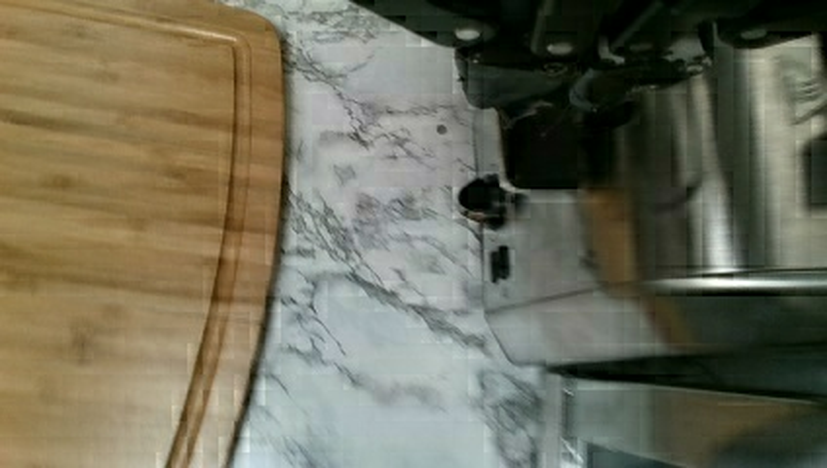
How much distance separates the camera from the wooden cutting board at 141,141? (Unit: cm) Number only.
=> 31.0
